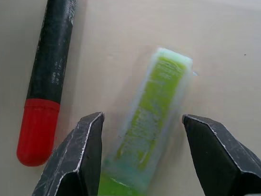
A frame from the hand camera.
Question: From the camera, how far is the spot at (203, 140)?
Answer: 0.08 m

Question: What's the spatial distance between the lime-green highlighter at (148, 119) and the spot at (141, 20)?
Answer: 0.07 m

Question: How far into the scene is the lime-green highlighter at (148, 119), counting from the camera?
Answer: 0.10 m

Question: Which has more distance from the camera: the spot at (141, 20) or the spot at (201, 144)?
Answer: the spot at (141, 20)

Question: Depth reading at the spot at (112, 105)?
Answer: 0.11 m

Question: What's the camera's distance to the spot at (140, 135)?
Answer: 0.10 m

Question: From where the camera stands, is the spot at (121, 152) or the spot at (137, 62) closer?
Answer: the spot at (121, 152)

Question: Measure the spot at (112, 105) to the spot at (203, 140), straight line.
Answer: 0.05 m

